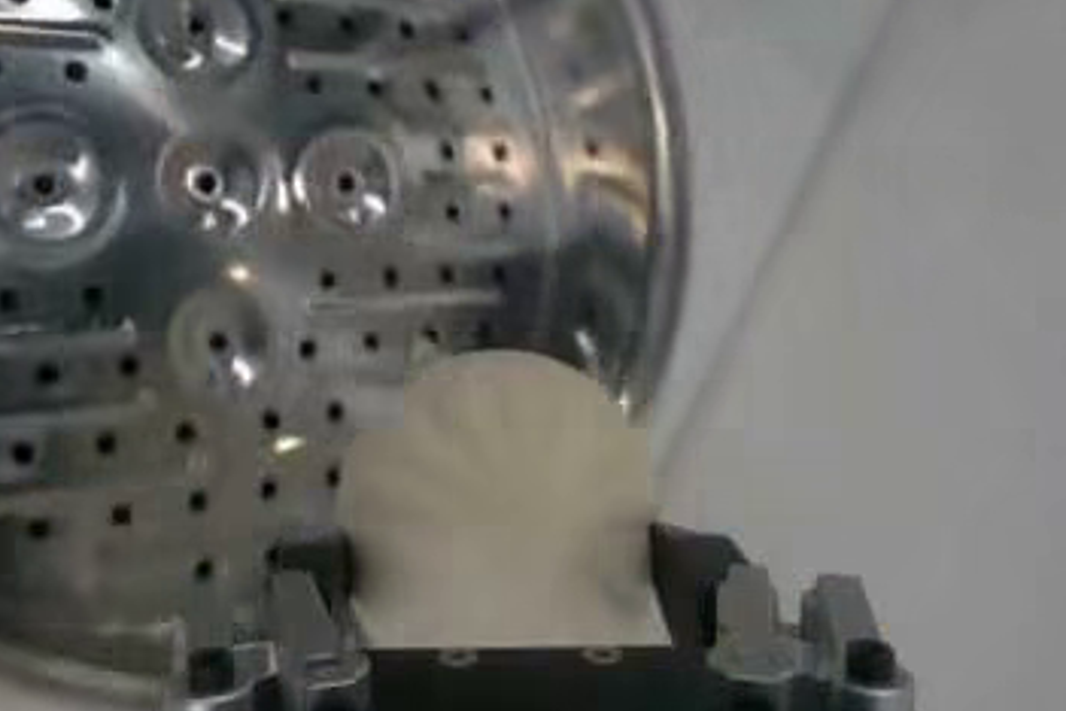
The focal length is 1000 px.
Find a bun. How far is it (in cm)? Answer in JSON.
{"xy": [499, 502], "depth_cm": 22.6}
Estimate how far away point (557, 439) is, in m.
0.23
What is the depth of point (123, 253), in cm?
31.8
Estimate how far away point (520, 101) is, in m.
0.38
